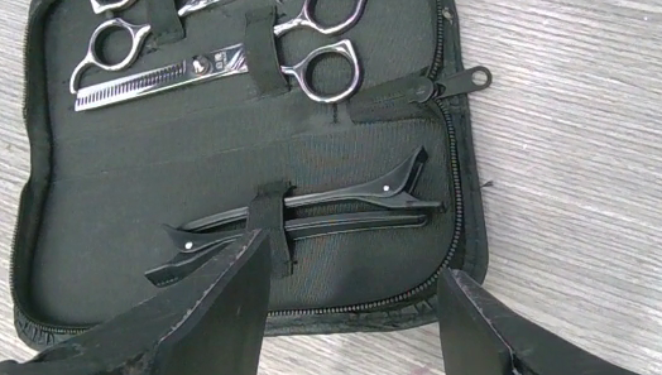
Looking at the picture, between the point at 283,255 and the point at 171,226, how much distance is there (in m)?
0.060

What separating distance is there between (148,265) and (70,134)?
0.084m

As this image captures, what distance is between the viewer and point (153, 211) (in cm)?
26.0

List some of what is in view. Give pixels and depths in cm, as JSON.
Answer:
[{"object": "open case", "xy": [134, 190], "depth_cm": 26.5}]

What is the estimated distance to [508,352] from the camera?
8.3cm

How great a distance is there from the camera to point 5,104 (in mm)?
304

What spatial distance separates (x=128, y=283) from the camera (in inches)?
9.99

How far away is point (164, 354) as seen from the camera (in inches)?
3.25

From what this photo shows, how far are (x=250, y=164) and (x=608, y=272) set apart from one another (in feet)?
0.521

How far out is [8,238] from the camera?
0.964ft

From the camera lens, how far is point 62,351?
8.6cm

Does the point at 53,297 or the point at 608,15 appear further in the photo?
the point at 53,297

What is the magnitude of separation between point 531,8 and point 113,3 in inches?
7.77

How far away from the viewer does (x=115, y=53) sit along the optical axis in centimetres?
28.1

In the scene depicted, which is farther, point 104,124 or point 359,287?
point 104,124

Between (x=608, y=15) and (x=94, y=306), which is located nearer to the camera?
(x=608, y=15)

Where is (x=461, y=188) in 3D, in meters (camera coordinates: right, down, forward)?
(0.052, 0.001, 0.215)

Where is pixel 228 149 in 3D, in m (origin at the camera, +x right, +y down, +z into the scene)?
(-0.047, -0.017, 0.255)
